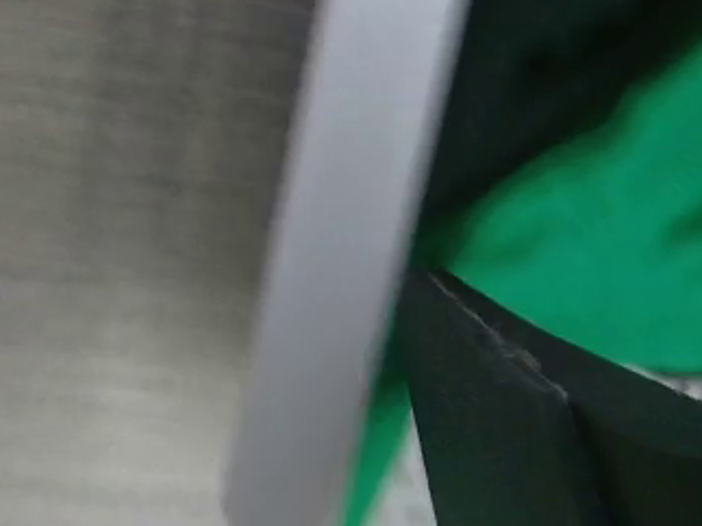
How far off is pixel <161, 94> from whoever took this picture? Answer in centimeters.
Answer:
20 cm.
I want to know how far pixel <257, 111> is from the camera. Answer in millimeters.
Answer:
206 mm.
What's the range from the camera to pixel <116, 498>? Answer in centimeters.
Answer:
22 cm.
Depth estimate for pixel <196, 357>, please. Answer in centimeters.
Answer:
22 cm.
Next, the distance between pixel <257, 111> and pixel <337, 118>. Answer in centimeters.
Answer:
10 cm.
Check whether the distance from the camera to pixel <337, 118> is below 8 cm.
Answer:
No.
